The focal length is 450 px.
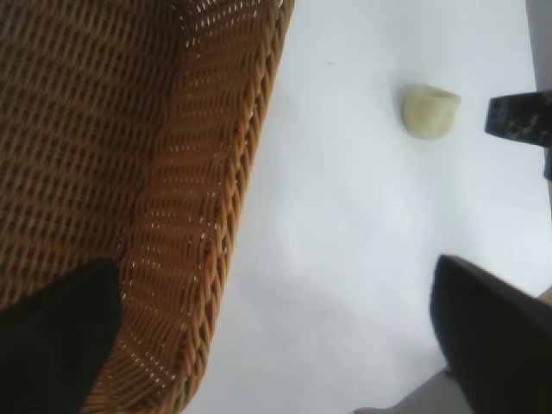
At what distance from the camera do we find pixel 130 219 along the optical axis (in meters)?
0.29

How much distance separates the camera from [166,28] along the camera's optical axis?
304mm

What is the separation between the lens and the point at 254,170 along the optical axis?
372 mm

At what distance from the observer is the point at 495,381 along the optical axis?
9.5 cm

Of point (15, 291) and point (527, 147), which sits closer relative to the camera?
point (15, 291)

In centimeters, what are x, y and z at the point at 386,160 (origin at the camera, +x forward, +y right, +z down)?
(45.8, 10.8, -3.6)

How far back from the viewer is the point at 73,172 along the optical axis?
27.4 centimetres

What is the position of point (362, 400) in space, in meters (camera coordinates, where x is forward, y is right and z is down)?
(0.441, 0.080, 0.202)

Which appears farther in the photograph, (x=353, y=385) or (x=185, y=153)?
(x=353, y=385)

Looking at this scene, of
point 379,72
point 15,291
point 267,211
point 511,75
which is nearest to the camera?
point 15,291

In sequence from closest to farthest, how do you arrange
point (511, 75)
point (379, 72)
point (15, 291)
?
point (15, 291) < point (379, 72) < point (511, 75)

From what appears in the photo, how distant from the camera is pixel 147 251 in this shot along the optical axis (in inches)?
10.91

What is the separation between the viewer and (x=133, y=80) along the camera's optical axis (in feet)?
0.96

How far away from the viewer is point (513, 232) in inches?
23.33

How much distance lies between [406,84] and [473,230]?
202 mm

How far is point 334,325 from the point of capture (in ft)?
1.37

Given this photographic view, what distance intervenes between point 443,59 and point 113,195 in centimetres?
39.8

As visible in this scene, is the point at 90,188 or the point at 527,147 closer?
the point at 90,188

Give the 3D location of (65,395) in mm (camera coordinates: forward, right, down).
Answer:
(96, -46, 43)

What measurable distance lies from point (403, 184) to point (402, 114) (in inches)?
2.90

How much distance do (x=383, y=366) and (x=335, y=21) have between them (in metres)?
0.34

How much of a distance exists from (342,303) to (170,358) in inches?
8.92

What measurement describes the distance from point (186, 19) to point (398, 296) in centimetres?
33.5
